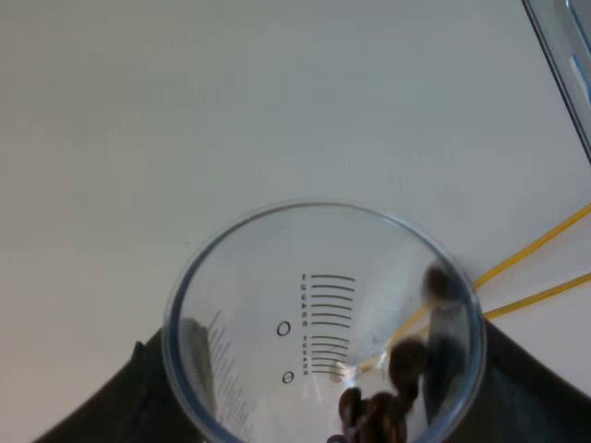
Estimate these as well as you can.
3D dist the point at (78, 419) to the point at (259, 73): 557 millimeters
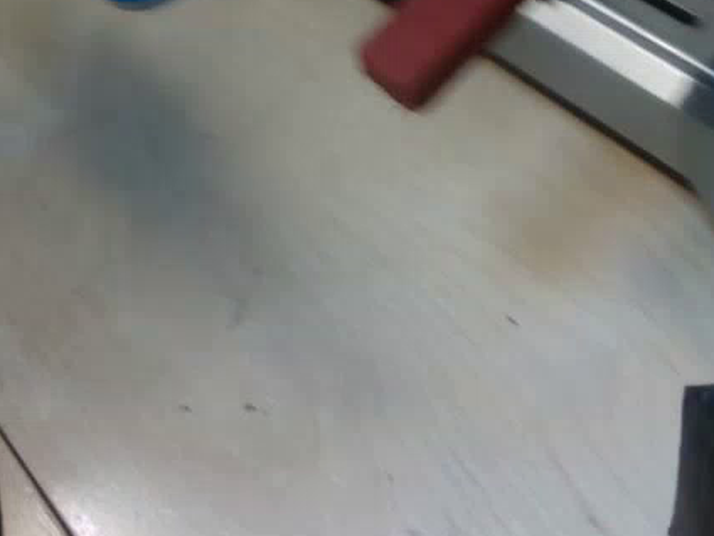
3D dist the point at (315, 258) to the point at (532, 88): 114 millimeters
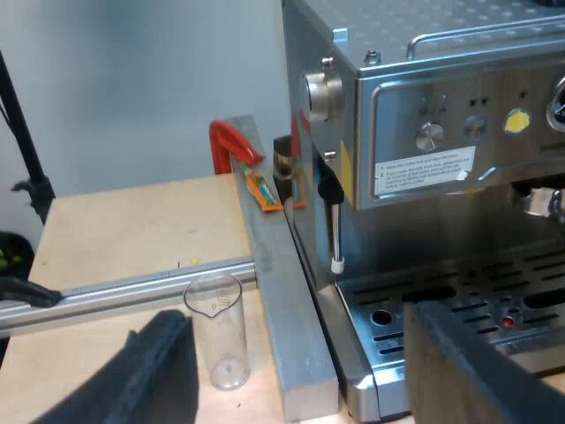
3D dist the point at (171, 348) to the red clamp @ (231, 146): 714 millimeters
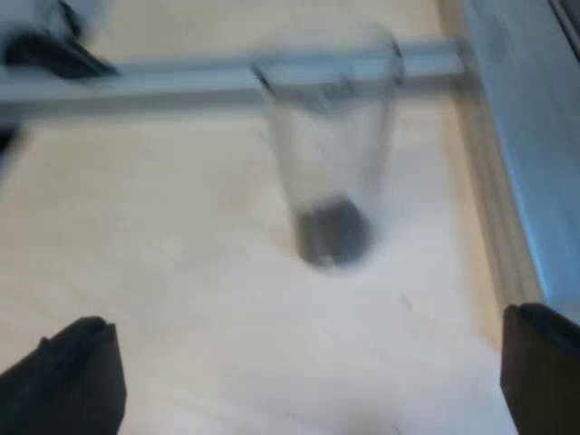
3D dist the point at (372, 236) to the point at (210, 346): 92 millimeters
